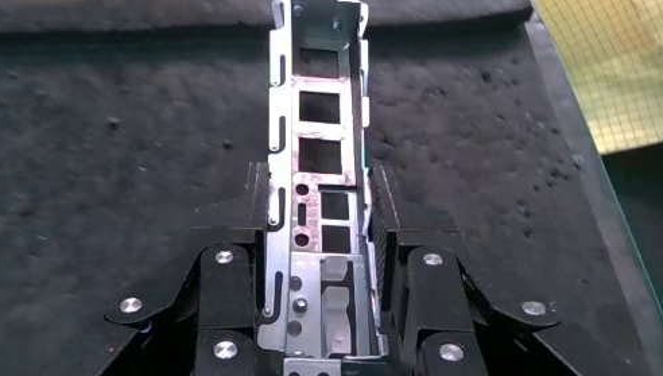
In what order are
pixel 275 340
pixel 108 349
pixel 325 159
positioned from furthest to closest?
pixel 325 159, pixel 275 340, pixel 108 349

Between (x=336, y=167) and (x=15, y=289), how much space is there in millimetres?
109

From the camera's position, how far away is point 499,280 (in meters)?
0.114

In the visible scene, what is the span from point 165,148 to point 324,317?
0.101 meters

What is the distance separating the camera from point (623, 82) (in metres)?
0.345

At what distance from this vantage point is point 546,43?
0.883ft

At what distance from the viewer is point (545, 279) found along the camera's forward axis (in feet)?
0.690

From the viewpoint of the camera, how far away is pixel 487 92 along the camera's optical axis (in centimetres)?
24.8

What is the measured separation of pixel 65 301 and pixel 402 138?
134mm

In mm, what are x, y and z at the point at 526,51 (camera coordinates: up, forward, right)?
(59, 261, 84)

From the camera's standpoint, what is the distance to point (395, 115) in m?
0.235

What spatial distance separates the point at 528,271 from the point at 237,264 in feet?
0.434

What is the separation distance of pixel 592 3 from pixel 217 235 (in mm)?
302

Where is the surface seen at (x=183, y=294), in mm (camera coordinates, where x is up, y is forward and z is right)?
(-20, 108, -28)

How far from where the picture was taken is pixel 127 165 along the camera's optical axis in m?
0.205

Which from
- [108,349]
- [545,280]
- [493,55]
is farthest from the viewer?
[493,55]

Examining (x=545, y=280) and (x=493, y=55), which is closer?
(x=545, y=280)

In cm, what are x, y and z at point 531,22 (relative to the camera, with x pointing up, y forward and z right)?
(7.7, 27.6, 9.2)

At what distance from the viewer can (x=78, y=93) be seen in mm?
216

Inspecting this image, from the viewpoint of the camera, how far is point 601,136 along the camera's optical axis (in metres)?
0.348

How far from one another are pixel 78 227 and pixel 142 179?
2.7cm

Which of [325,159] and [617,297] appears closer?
[325,159]
